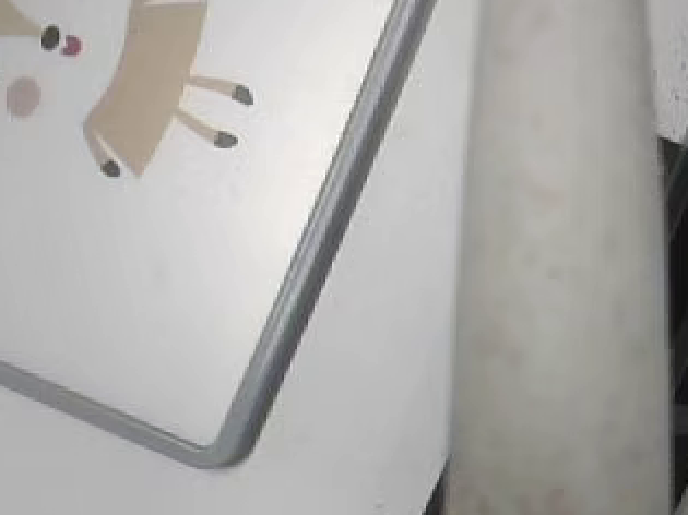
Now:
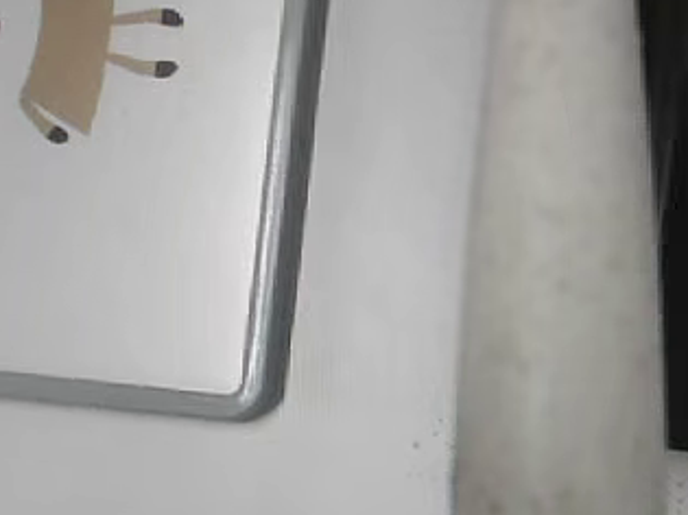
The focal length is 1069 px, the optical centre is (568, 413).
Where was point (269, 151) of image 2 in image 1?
[300, 245]
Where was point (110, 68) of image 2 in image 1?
[175, 123]
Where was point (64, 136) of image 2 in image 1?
[116, 171]
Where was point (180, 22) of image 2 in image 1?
[250, 102]
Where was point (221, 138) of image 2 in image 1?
[259, 219]
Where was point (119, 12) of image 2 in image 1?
[196, 73]
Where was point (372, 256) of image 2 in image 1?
[365, 360]
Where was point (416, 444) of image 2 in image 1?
out of view
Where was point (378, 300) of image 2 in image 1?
[360, 400]
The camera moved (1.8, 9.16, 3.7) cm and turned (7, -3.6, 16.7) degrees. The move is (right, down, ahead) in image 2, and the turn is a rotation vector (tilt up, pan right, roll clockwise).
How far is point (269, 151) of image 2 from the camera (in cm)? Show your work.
Match in image 1: (300, 245)
Lens distortion: small
Without the rotation = (300, 245) rotated by (-7, 3.6, -16.7) degrees = (354, 449)
Disparity in y = 449 - 151 = 298 px
Pixels from centre = 449 - 413 = 36 px
Depth = (focal length * move down - pixels from centre * move ahead) / disparity = (1069 * 9.16 - 36 * 3.7) / 298 = (9792.04 - 133.2) / 298 = 9658.84 / 298 = 32.4 cm
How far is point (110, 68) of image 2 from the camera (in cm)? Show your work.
Match in image 1: (175, 123)
Lens distortion: small
Without the rotation = (175, 123) rotated by (-7, 3.6, -16.7) degrees = (210, 372)
Disparity in y = 372 - 68 = 304 px
Pixels from centre = 372 - 413 = -41 px
Depth = (focal length * move down - pixels from centre * move ahead) / disparity = (1069 * 9.16 - (-41) * 3.7) / 304 = (9792.04 - (-151.7)) / 304 = 9943.74 / 304 = 32.7 cm
